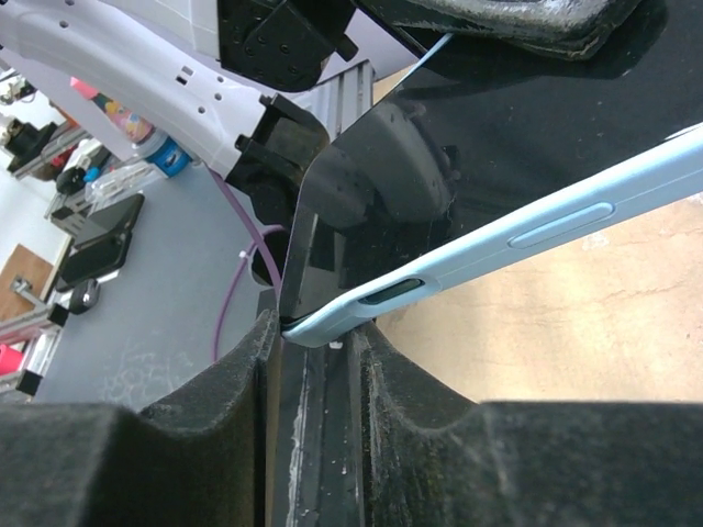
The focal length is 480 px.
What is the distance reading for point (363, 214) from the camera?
0.132 metres

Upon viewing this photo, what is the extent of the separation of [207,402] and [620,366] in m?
0.301

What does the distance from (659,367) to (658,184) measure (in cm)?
26.9

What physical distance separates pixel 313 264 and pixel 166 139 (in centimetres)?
68.4

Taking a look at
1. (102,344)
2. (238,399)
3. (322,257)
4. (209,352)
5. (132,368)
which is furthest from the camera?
(102,344)

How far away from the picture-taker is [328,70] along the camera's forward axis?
0.676 metres

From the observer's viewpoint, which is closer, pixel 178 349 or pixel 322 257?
pixel 322 257

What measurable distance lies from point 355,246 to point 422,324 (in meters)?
0.275

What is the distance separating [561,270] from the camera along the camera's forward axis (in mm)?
360

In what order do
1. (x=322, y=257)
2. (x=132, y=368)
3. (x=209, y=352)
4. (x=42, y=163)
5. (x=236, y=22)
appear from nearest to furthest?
(x=322, y=257)
(x=236, y=22)
(x=209, y=352)
(x=132, y=368)
(x=42, y=163)

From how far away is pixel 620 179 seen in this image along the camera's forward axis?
0.076m

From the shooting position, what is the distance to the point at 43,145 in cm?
144.0

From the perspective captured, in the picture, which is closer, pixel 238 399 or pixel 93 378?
pixel 238 399

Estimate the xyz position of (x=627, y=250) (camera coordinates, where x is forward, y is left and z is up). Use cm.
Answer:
(34.5, -19.2, 0.9)

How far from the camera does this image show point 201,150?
38.2 centimetres

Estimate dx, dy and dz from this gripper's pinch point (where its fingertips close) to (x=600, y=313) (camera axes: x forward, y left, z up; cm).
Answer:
(18.1, -17.8, -1.6)

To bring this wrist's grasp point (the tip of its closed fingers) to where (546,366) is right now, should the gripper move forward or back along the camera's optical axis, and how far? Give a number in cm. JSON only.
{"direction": "forward", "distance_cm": 17.8}

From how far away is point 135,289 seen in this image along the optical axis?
2.081 feet

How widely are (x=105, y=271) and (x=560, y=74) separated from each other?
726mm

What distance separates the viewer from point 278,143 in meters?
0.386

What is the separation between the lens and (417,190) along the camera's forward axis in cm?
11.6

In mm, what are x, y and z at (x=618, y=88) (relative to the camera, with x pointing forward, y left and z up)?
(84, -45, 30)

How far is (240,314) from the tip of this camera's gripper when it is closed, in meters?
0.369

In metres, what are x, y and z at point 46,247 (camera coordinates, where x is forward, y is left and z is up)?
(2.824, 1.895, 0.100)

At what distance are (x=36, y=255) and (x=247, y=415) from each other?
128.86 inches

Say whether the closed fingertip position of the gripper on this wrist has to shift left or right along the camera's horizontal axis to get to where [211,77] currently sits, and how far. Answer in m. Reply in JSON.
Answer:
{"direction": "left", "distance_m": 0.099}

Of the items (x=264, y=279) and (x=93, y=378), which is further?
(x=93, y=378)
